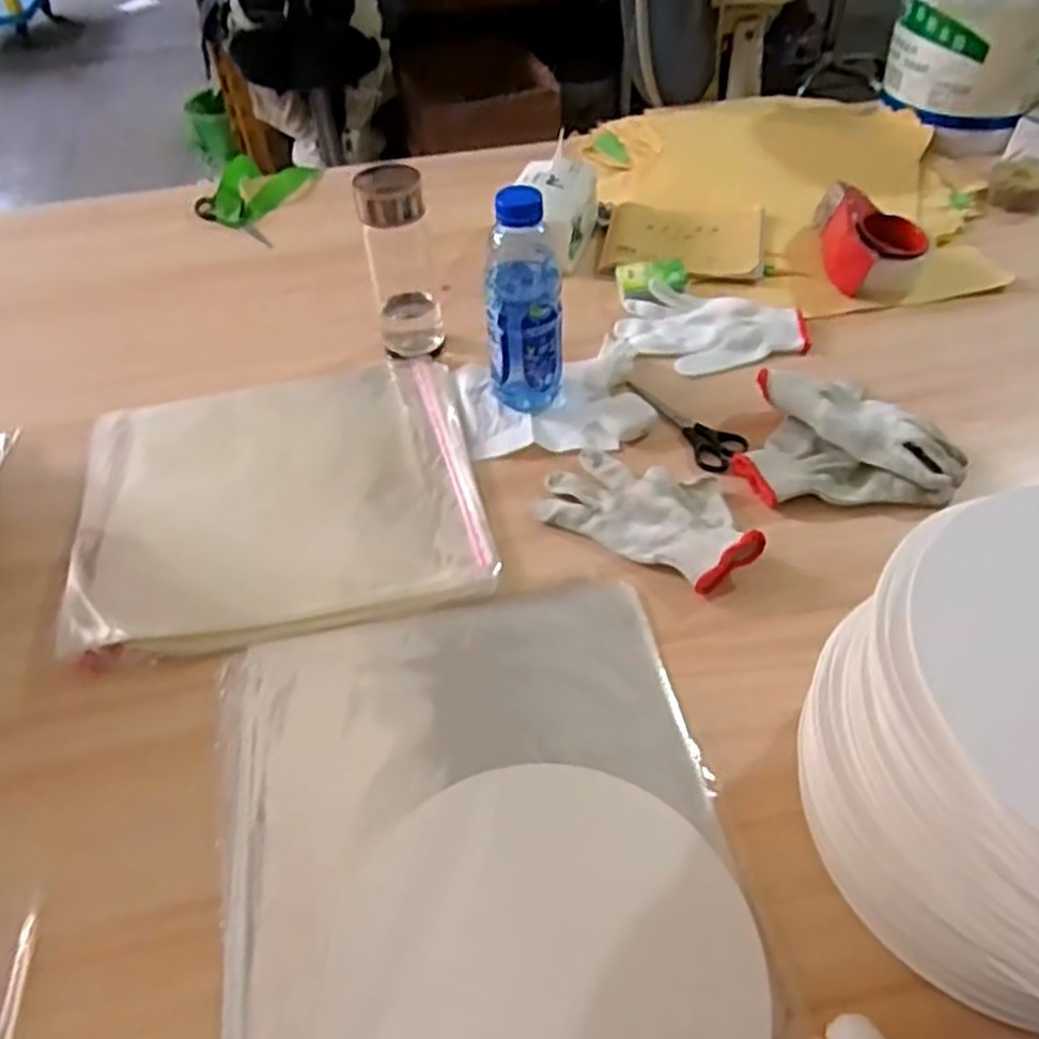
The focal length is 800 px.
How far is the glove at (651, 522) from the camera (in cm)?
67.5
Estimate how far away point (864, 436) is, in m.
0.70
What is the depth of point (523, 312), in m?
0.70
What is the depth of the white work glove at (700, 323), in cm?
85.2
